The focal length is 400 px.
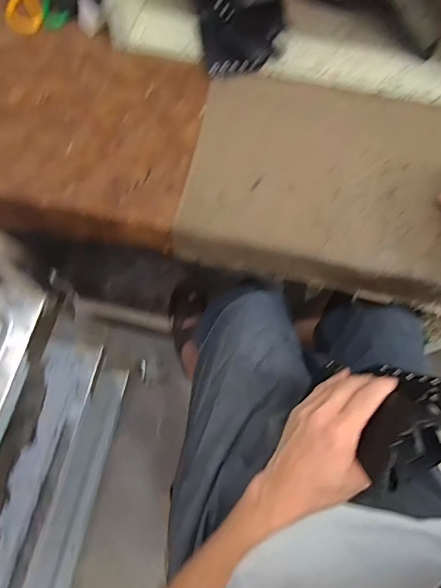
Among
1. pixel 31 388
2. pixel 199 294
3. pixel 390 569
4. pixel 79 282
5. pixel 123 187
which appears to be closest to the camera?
pixel 390 569

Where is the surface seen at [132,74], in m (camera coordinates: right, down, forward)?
(-0.134, -0.332, 0.580)

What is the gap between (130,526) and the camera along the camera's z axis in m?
1.046

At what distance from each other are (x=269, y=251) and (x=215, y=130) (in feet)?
0.644

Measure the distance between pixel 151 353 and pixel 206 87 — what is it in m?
0.703

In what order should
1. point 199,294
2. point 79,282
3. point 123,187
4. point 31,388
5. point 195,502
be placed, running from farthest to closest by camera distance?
point 79,282 → point 199,294 → point 31,388 → point 123,187 → point 195,502

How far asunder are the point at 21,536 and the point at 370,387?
0.554m

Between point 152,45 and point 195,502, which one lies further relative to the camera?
point 152,45

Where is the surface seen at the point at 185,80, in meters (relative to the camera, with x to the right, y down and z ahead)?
(-0.053, -0.321, 0.579)

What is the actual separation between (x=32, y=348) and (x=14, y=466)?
1.026 ft

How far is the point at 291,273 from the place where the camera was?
541 mm

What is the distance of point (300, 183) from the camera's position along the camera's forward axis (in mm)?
533

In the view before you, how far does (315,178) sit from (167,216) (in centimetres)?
20.9

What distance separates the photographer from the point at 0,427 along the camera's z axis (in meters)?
0.402

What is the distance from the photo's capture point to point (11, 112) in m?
0.544

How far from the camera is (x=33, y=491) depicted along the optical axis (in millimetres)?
619

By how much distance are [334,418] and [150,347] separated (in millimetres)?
790

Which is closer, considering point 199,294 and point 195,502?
point 195,502

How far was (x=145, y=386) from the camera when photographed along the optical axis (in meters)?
1.063

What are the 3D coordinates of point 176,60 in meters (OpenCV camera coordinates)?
(-0.067, -0.358, 0.589)

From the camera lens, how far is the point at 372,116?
0.573 meters

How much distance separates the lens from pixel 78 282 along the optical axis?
1127 millimetres

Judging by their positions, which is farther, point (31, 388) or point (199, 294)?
point (199, 294)
